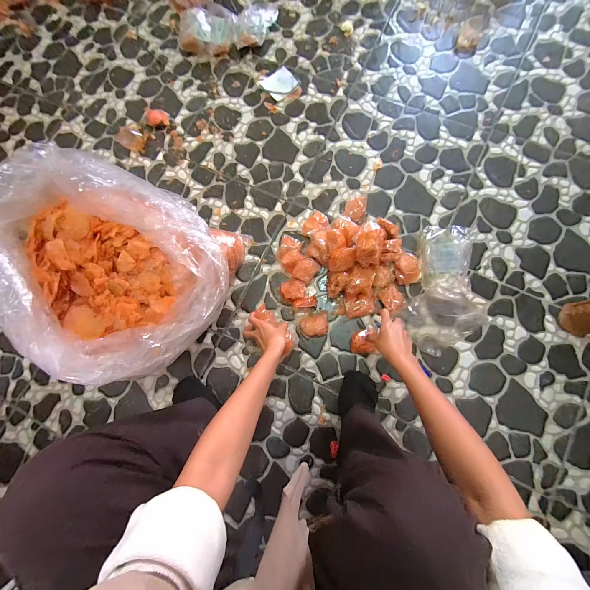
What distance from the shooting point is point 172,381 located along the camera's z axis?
0.638 metres

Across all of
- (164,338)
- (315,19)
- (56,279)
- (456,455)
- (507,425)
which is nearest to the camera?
(456,455)

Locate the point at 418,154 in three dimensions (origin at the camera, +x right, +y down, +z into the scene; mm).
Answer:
(328, -374, 686)

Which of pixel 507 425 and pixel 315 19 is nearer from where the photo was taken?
pixel 507 425

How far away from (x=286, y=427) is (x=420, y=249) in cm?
52.8

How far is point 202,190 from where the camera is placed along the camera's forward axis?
0.728 m

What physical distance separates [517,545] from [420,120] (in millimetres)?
848

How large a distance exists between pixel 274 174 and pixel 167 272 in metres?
0.427

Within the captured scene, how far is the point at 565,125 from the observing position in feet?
2.113

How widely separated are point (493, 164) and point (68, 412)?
4.073ft

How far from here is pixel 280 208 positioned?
2.300 feet

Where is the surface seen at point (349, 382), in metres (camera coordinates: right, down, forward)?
(0.127, 0.207, 0.607)

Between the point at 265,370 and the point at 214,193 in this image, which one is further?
the point at 214,193

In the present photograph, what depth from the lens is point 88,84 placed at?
2.595ft

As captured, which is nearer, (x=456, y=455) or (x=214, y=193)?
(x=456, y=455)

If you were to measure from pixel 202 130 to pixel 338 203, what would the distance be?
45.8 cm

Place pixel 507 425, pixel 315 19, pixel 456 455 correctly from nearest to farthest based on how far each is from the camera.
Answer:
pixel 456 455, pixel 507 425, pixel 315 19

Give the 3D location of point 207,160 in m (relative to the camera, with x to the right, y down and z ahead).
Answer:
(-0.252, -0.386, 0.738)

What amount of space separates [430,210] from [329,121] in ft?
1.217

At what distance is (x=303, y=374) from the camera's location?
0.623 metres

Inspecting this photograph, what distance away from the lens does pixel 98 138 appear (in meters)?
0.772

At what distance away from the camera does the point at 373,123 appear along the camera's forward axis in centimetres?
70.8

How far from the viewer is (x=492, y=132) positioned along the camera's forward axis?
0.664 metres
